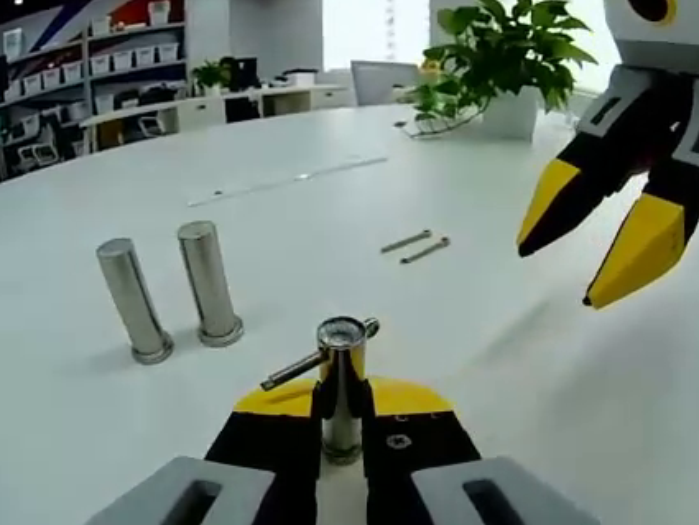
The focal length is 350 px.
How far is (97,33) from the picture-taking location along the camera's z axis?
3066 mm

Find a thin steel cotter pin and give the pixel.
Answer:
(300, 367)

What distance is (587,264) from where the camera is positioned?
0.784ft

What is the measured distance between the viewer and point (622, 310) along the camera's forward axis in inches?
7.30

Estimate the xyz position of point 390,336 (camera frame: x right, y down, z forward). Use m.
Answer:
(0.022, 0.040, 0.184)

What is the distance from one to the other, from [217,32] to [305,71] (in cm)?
201.8

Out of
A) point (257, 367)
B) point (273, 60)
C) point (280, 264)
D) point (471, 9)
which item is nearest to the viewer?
point (257, 367)

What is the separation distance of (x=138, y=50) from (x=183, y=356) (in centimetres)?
526.1

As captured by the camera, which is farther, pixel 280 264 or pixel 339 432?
pixel 280 264

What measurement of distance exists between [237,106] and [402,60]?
185.7 cm

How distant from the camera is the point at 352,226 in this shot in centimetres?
30.2

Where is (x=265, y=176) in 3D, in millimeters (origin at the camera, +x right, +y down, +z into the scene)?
(-108, -109, 430)

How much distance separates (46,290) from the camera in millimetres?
200

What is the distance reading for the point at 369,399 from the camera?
9.7 cm

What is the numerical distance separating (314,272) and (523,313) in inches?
5.53

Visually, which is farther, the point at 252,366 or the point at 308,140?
the point at 308,140

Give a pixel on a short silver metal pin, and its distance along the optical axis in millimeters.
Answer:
(344, 392), 100 millimeters

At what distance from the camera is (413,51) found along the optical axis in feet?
9.20

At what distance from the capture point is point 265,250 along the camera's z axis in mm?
264
